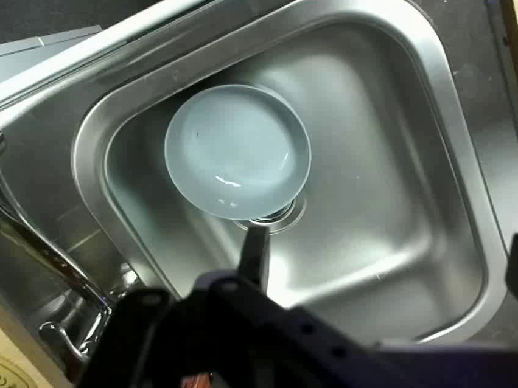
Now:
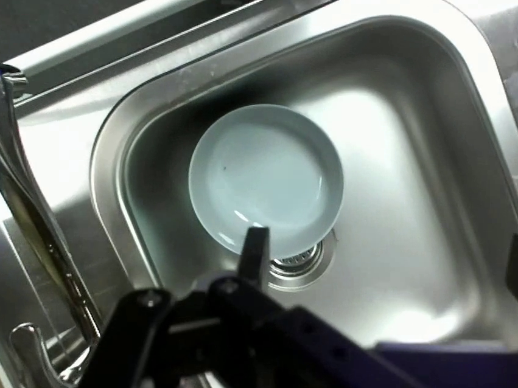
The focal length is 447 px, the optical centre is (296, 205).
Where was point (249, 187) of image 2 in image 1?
[222, 150]
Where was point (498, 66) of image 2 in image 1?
[448, 59]
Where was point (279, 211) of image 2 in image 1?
[254, 171]
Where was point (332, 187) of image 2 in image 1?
[299, 150]
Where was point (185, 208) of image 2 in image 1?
[163, 177]
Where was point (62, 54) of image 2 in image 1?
[30, 91]
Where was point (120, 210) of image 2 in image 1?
[107, 204]
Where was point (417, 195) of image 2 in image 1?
[379, 149]
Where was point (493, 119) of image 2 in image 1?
[442, 110]
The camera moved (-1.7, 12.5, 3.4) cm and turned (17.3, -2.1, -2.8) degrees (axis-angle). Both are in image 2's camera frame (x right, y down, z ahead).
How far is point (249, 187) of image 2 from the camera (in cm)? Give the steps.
Match in image 1: (222, 150)
Lens distortion: small
Corrected for the turn = (222, 150) rotated by (-17.3, 2.1, 2.8) degrees = (238, 283)
Disparity in y = 283 − 187 = 96 px
Pixels from centre = 283 − 205 = 78 px
Depth = (focal length × move down − pixels from centre × move ahead) ÷ disparity = (447 × 12.5 − 78 × 3.4) ÷ 96 = (5587.5 − 265.2) ÷ 96 = 5322.3 ÷ 96 = 55.4 cm
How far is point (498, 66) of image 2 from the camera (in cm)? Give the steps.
Match in image 1: (448, 59)
Lens distortion: small
Corrected for the turn = (448, 59) rotated by (-17.3, 2.1, 2.8) degrees = (462, 205)
Disparity in y = 205 − 66 = 139 px
Pixels from centre = 205 − 205 = 0 px
Depth = (focal length × move down − pixels from centre × move ahead) ÷ disparity = (447 × 12.5 − 0 × 3.4) ÷ 139 = (5587.5 − 0) ÷ 139 = 5587.5 ÷ 139 = 40.2 cm
